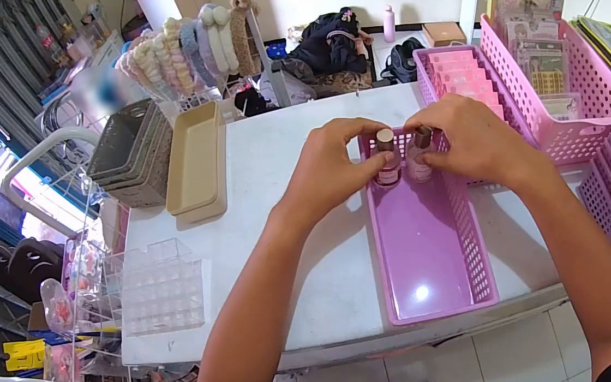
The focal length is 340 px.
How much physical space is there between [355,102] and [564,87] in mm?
352

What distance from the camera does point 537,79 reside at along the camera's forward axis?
0.402 m

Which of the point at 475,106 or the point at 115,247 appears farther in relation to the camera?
the point at 115,247

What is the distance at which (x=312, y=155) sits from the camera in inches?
14.31

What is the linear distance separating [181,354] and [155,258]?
135 millimetres

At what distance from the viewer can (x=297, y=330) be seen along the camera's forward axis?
38.9 cm

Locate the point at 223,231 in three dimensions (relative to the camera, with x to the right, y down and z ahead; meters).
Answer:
(-0.123, 0.057, 0.486)

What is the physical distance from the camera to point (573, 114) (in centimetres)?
39.0

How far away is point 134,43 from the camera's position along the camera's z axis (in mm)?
629

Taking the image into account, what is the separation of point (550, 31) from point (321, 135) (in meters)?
0.416

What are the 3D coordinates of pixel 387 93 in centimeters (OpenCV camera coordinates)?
(13.6, -17.0, 55.1)

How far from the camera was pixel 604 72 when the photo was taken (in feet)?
1.115

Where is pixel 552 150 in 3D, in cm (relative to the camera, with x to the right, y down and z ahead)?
(33.2, -6.3, 36.9)

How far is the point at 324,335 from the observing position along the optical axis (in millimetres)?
378

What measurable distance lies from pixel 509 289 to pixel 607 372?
170mm

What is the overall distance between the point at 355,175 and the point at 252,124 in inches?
10.88

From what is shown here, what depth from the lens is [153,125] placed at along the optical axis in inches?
19.51

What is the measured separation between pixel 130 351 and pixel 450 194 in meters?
0.528

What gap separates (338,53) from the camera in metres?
2.106
